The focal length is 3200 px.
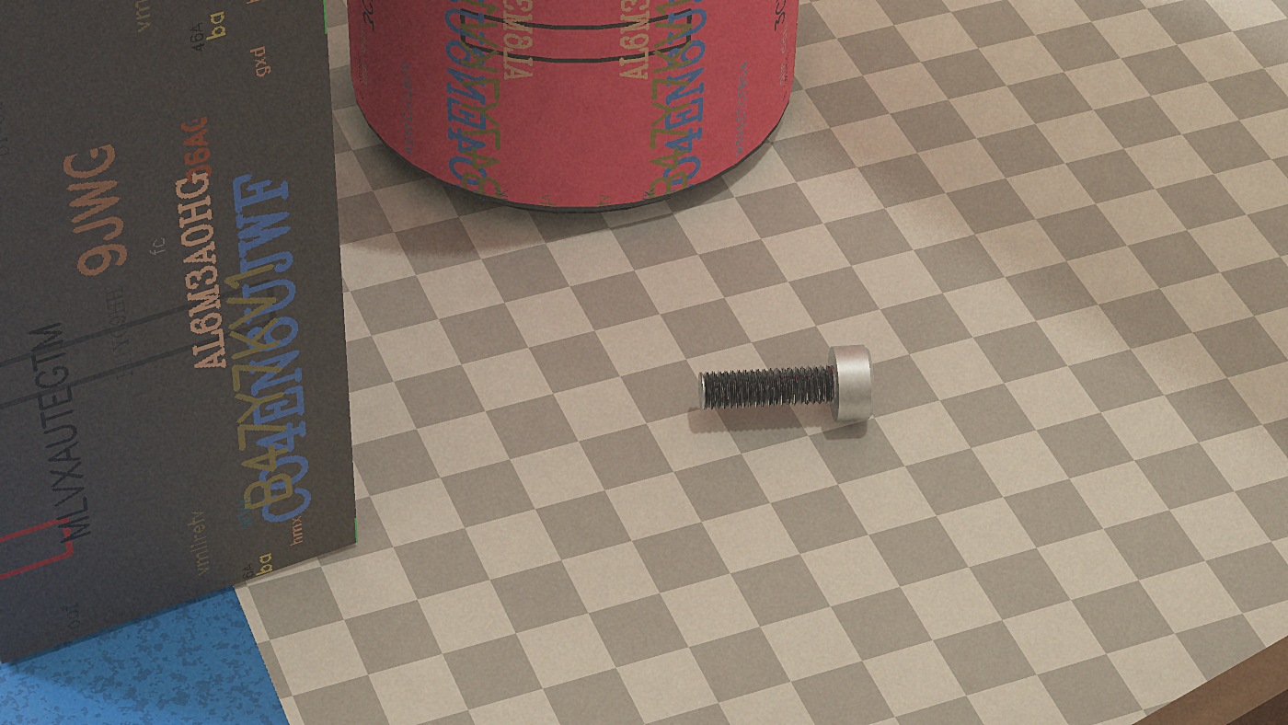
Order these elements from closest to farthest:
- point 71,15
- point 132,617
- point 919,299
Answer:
point 71,15
point 132,617
point 919,299

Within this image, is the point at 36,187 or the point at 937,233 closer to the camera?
the point at 36,187

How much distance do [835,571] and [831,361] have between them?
0.121 feet

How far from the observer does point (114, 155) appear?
0.39m

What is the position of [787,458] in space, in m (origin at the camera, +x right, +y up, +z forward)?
(0.021, -0.014, 0.476)

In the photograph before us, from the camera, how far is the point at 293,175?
410mm

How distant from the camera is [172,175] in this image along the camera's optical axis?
400 millimetres

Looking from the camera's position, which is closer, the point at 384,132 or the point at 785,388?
the point at 785,388

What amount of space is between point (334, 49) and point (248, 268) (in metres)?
0.14

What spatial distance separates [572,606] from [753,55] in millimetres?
102

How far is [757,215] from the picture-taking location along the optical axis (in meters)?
0.52

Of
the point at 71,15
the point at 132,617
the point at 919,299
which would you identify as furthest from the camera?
the point at 919,299

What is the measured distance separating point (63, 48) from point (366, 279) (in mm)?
128

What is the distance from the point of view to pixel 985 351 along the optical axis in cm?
49.4

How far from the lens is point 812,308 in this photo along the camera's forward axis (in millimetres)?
500

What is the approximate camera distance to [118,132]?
0.39 metres

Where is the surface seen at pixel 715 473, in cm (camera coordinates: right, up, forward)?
(1.1, -1.6, 47.3)

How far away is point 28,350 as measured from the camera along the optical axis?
1.338ft

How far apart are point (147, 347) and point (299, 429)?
31 mm

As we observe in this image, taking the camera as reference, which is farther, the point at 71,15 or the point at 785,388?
the point at 785,388

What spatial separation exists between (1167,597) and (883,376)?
59 millimetres

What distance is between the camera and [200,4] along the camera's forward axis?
385mm

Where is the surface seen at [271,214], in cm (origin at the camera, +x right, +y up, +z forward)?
(-4.8, 1.9, 41.2)
